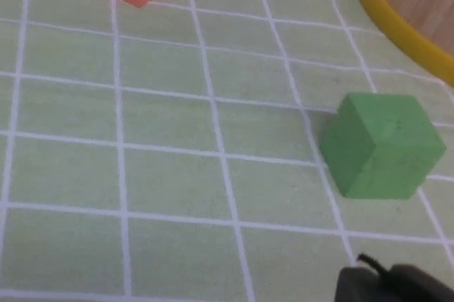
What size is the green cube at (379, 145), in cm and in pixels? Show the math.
Physical size ≈ 5.5 cm
Endpoints: (319, 144), (445, 148)
Size in the image = √((445 − 319)² + (148 − 144)²) = 126 px
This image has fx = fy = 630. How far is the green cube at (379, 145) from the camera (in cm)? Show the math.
Depth = focal length × physical size ÷ size in the image = 630 × 5.5 ÷ 126 = 27.5 cm
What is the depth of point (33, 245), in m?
0.240
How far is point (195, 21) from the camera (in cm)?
37.4
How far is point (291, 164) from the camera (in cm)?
30.4
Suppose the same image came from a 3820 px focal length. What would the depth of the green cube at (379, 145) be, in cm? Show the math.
Depth = focal length × physical size ÷ size in the image = 3820 × 5.5 ÷ 126 = 166.7 cm
